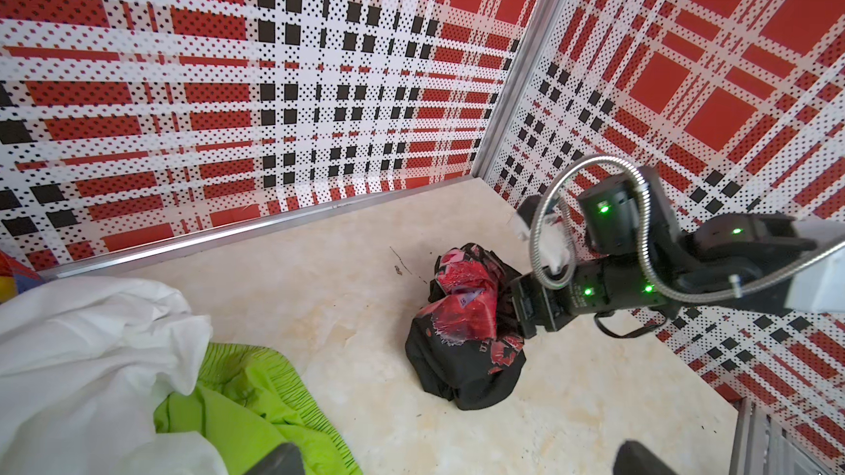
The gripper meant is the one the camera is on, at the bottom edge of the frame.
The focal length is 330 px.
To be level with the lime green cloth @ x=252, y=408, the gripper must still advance 16 cm.
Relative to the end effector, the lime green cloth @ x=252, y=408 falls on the left.
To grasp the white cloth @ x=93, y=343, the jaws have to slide left.
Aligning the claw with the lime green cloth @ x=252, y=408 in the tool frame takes 19 cm left and 15 cm down.
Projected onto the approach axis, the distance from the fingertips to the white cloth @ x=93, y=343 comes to 12 cm.
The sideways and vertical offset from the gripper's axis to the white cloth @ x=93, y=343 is 24 cm left and 5 cm down.
